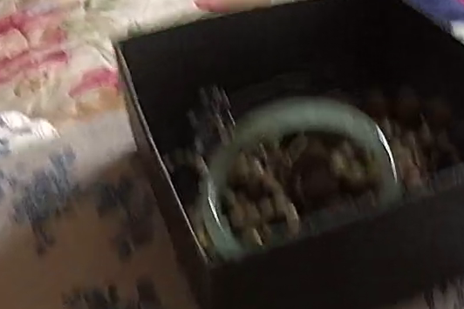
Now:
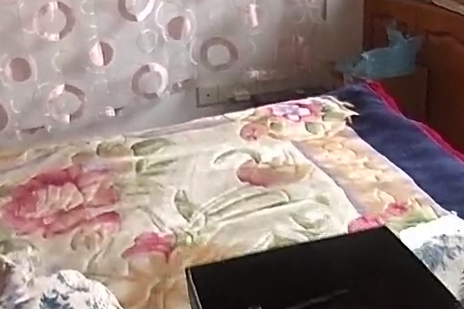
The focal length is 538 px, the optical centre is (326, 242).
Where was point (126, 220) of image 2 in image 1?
[73, 58]
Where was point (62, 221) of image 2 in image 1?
[5, 69]
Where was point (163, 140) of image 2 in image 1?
out of view
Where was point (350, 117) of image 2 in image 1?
out of view
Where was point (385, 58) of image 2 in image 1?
out of view
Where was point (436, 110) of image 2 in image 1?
out of view
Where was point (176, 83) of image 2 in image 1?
out of view
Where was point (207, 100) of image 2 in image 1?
out of view
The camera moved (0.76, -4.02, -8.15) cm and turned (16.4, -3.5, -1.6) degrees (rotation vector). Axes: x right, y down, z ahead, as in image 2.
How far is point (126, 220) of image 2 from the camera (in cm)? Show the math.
Match in image 1: (73, 58)
Lens distortion: too large to triangulate
Depth ≈ 97.1 cm
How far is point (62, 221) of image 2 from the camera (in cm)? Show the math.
Match in image 1: (5, 69)
Lens distortion: too large to triangulate
Depth ≈ 96.6 cm
